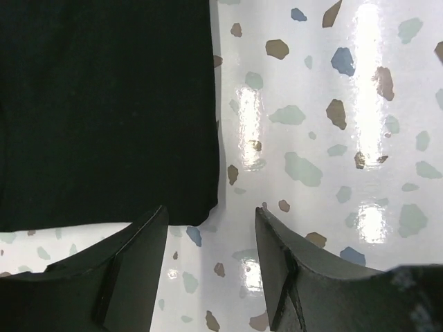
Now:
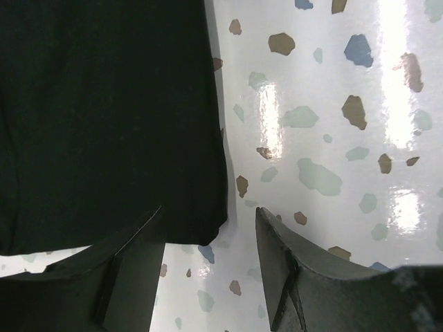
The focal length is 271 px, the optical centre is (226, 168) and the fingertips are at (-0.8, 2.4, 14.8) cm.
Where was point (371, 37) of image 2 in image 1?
[354, 51]
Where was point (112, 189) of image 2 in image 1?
[106, 172]
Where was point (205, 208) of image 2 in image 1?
[196, 194]
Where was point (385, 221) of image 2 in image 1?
[357, 211]
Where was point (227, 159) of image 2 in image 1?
[220, 149]
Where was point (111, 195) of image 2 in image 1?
[104, 177]
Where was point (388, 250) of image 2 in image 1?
[358, 236]
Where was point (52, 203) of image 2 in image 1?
[42, 182]
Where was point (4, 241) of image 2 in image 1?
out of view
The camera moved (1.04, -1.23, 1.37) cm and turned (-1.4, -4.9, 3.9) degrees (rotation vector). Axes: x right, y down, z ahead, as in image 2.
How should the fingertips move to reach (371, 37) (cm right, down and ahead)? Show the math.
In image 1: (354, 51)
Lens distortion: small
Without the rotation = (354, 51) rotated by (1.4, 4.9, -3.9) degrees = (376, 28)
Shift in y = 28 - 37 = -9 px, too small to triangulate
Depth ≈ 13.9 cm
Right of the camera ≈ 7.6 cm
Down from the camera ≈ -6.8 cm
Offset = (right, down, depth) - fingertips = (7.6, -6.8, 13.9) - (-0.8, 2.4, 14.8) = (8.4, -9.2, -0.9) cm
Would the fingertips close on that exact spot? no
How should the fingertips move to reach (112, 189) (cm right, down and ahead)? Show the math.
In image 1: (106, 172)
Lens distortion: small
Without the rotation = (106, 172) rotated by (1.4, 4.9, -3.9) degrees = (133, 172)
Shift in x = 133 - 112 = 21 px
Pixels from centre = 133 - 226 = -93 px
Depth = (focal length * move right - pixels from centre * move ahead) / shift = (271 * 1.04 - (-93) * 1.37) / 21 = (281.84 - (-127.41)) / 21 = 409.25 / 21 = 19.5 cm
Right of the camera = (x - centre x) * depth / focal length = (112 - 226) * 19.5 / 271 = -8.2 cm
Down from the camera = (y - centre y) * depth / focal length = (189 - 168) * 19.5 / 271 = 1.5 cm
Offset = (right, down, depth) - fingertips = (-8.2, 1.5, 19.5) - (-0.8, 2.4, 14.8) = (-7.4, -0.9, 4.7) cm
Would the fingertips close on that exact spot? no
